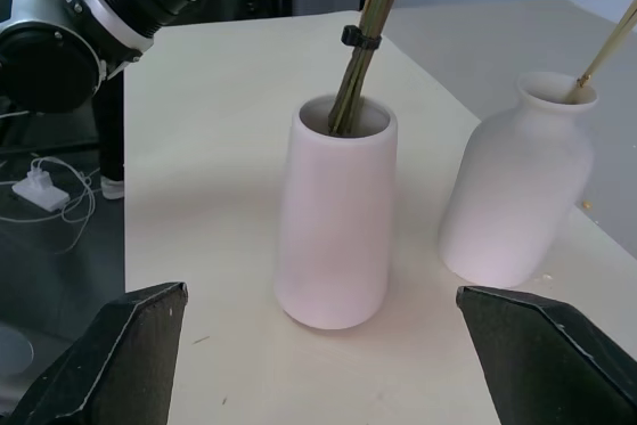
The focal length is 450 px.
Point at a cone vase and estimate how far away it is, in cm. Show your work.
Pixel: (335, 213)
Edges: (281, 209), (392, 216)
Apparent span = √((392 − 281)² + (216 − 209)²) = 111 px
Real span ≈ 6.6 cm
Depth = focal length × real span ÷ apparent span = 450 × 6.6 ÷ 111 = 26.8 cm
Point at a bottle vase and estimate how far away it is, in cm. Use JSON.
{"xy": [513, 187], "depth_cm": 27.6}
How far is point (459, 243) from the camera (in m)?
0.32
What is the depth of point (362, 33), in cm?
20.9
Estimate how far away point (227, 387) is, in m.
0.27
